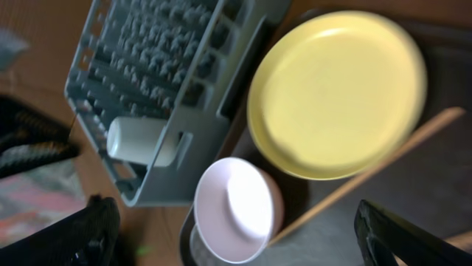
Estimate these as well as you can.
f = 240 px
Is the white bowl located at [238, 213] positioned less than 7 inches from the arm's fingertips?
no
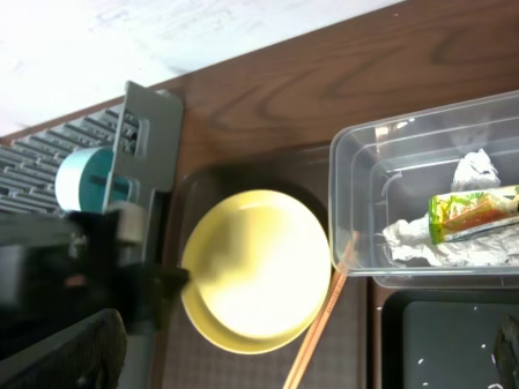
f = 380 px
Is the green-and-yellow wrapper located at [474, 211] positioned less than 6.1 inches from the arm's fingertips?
no
